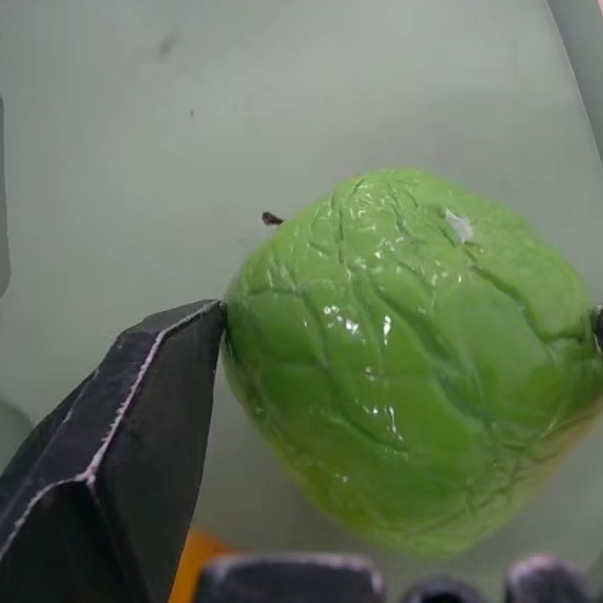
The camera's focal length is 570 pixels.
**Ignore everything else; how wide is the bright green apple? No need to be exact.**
57 mm

